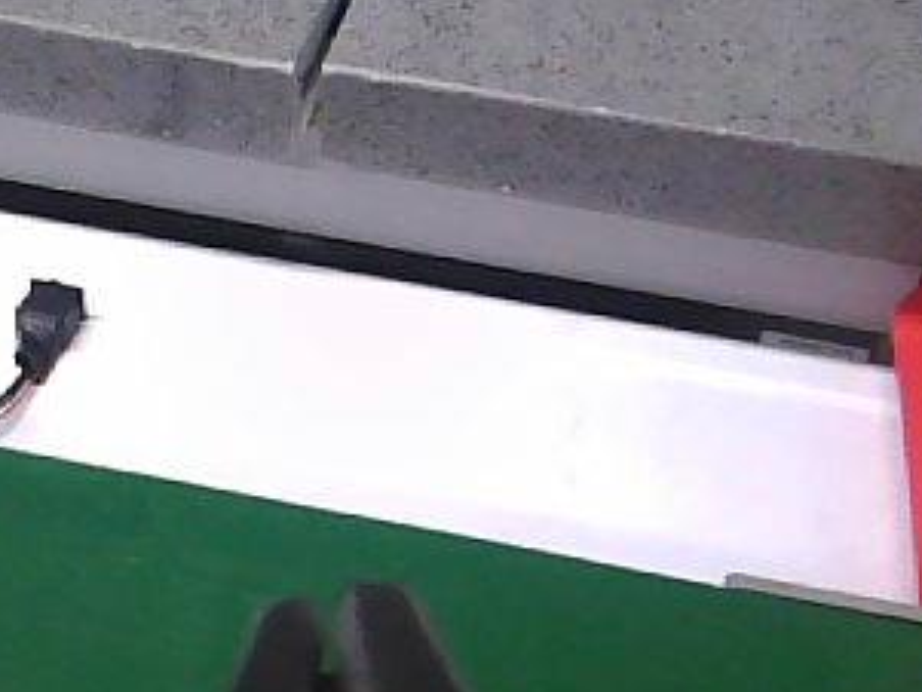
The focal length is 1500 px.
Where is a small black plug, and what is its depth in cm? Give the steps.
Location: (56, 307)
Edges: (22, 365), (67, 285)
Size in pixels = sqrt((67 - 22)^2 + (365 - 285)^2) = 92 px
Real size: about 3.4 cm
Distance = focal length * real size / size in pixels = 1500 * 3.4 / 92 = 55.4 cm
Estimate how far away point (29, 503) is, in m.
0.39
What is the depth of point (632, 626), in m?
0.37
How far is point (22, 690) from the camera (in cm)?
35.3
